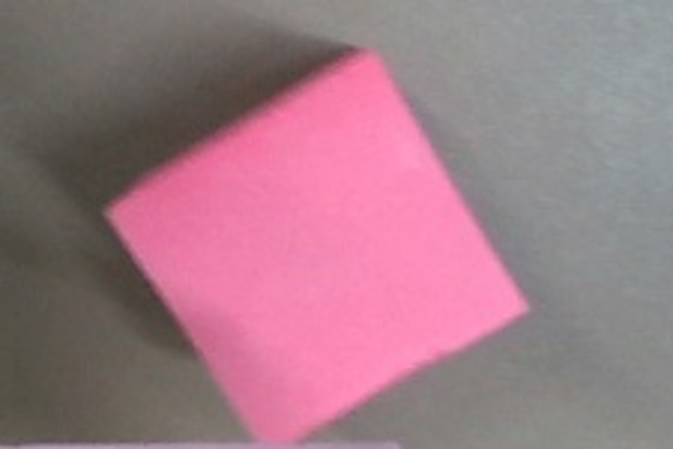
Width-wise, the pink block located at (309, 240) comes in at 2.2in.
